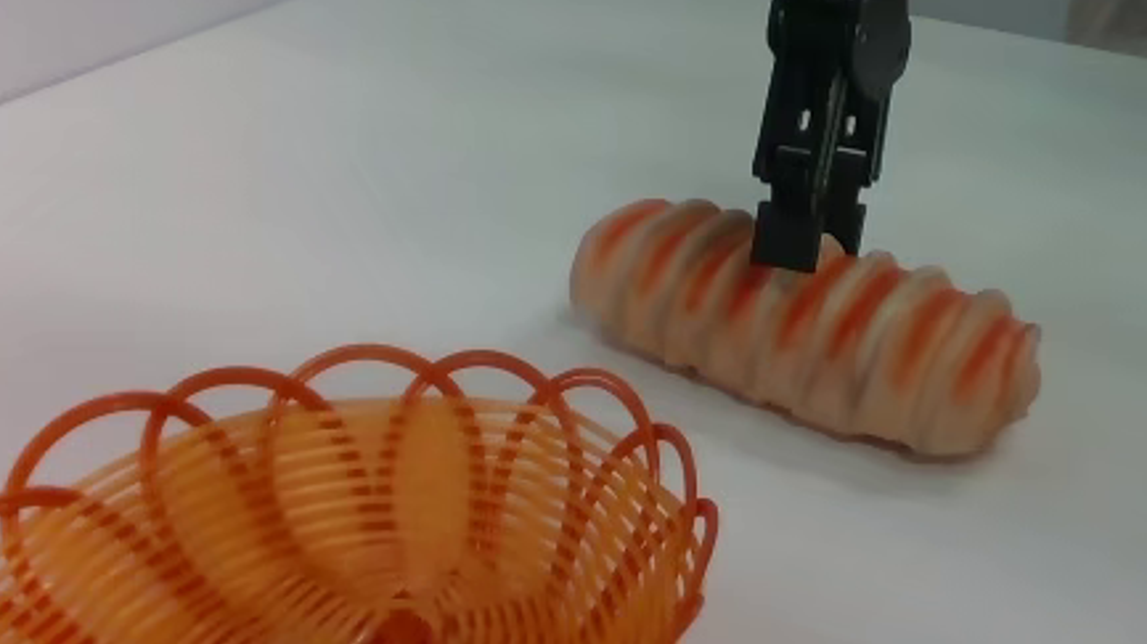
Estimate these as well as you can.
- Would a person carrying the bread over to the basket near (427,565) have to move it toward the right or the left side of the photo?
- Left.
- relative to the bread, is the basket near (427,565) down or up in the photo
- Down.
- Is the bread wider than a width of 2 centimetres? Return a boolean.
- True
